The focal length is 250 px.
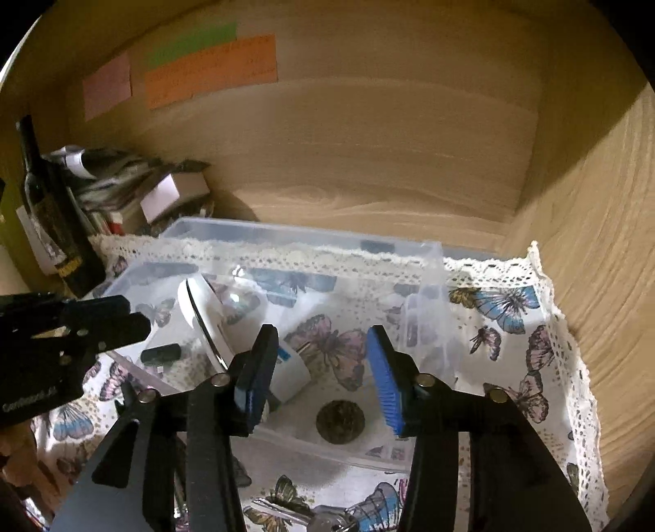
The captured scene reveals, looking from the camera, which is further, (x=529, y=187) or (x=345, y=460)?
(x=529, y=187)

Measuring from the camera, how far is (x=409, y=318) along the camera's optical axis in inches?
8.29

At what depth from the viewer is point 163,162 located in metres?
0.287

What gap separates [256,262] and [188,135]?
19.7 cm

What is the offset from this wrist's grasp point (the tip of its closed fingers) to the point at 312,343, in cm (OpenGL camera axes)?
(-0.9, -2.1, -7.0)

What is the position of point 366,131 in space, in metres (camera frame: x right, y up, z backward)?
(0.047, 0.148, -0.234)

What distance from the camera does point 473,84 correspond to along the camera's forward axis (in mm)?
169

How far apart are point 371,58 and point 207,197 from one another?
26.3 centimetres

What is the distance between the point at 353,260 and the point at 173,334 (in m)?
0.194

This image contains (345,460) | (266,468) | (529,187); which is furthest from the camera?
(529,187)

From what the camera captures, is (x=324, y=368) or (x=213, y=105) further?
(x=213, y=105)

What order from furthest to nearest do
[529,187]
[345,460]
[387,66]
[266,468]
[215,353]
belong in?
[529,187] → [387,66] → [215,353] → [266,468] → [345,460]

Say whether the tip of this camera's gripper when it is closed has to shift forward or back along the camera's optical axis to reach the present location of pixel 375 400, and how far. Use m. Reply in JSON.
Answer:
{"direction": "forward", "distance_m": 0.032}

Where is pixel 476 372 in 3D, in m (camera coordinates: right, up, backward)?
(0.126, -0.082, -0.167)

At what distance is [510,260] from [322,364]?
0.763ft

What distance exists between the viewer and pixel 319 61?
0.190 meters

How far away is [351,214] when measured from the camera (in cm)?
30.2

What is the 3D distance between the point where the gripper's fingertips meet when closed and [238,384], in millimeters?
62

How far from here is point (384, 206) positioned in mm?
287

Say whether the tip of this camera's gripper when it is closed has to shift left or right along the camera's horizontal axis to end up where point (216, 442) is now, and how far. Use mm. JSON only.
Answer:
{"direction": "left", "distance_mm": 28}

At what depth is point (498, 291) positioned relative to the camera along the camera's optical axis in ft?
0.720

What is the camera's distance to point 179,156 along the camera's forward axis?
28.1 centimetres

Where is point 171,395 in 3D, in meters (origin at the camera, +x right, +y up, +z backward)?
(-0.053, -0.043, -0.069)

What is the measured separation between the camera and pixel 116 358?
0.113 metres

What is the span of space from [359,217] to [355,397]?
0.210 m

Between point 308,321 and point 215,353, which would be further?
point 308,321

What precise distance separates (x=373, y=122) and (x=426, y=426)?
0.860 ft
